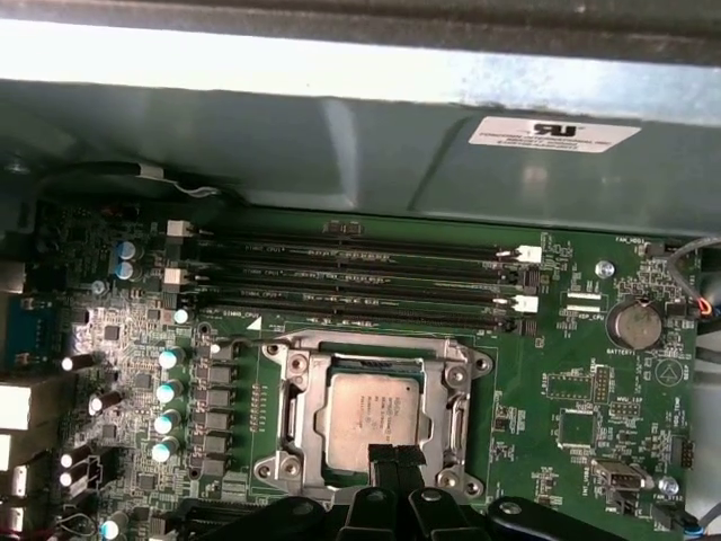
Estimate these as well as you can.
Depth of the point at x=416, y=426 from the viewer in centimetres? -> Roughly 19.3 cm from the viewpoint.
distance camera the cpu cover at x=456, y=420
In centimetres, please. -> Estimated at 19.3 cm.
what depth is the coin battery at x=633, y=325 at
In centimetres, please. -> Estimated at 19.3 cm.
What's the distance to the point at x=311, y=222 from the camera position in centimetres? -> Estimated at 20.2 cm.
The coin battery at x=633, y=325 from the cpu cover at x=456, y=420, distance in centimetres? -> Approximately 8.8 cm.
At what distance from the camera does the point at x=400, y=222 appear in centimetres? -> Looks like 20.0 cm.
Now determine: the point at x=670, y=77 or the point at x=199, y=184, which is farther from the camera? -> The point at x=199, y=184 is further away.
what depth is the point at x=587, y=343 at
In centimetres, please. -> Close to 20.0 cm.
